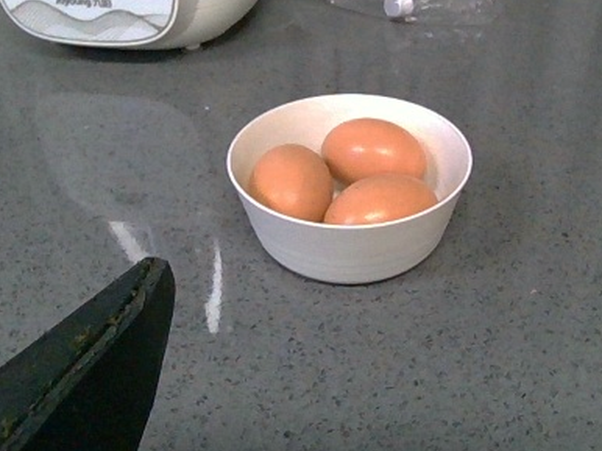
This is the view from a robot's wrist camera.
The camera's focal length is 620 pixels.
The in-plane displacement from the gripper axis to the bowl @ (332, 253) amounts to 2.1 cm to the left and 10.8 cm down.
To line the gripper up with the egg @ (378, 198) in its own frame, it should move 0.2 cm to the left and 9.3 cm down.
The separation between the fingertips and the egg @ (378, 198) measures 17.6 cm.
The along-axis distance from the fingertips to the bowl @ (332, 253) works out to 13.0 cm.
